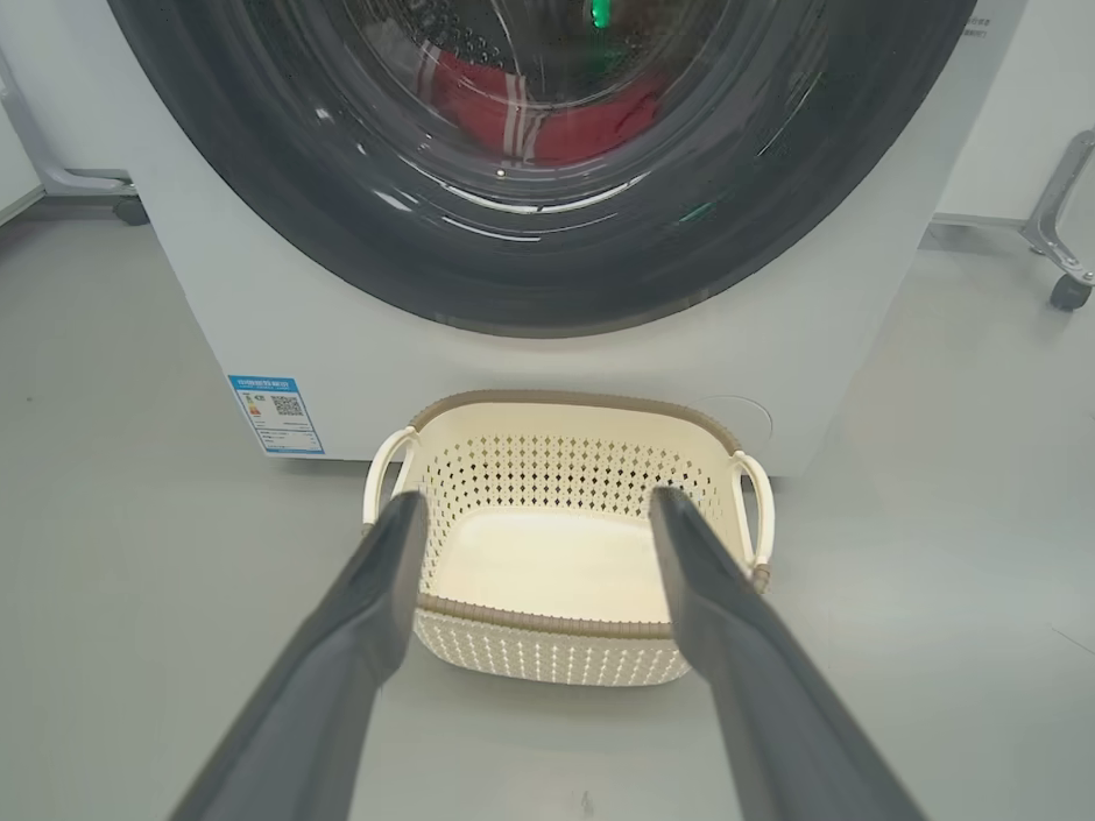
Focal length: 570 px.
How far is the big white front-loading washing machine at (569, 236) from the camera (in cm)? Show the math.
Physical size ≈ 56.6 cm
Endpoints: (159, 236), (919, 236)
Size in pixels = 919 - 159 = 760 px
Depth = focal length * physical size / size in pixels = 570 * 56.6 / 760 = 42.5 cm
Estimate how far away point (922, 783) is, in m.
0.421
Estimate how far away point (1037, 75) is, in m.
0.821
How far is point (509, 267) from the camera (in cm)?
40.1
